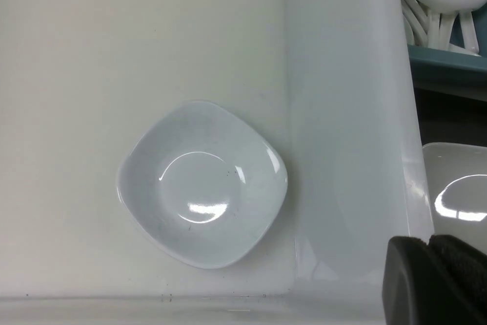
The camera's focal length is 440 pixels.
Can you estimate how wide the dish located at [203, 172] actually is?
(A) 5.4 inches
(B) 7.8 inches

A

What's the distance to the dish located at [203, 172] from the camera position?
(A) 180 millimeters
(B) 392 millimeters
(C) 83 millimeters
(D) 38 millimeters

B

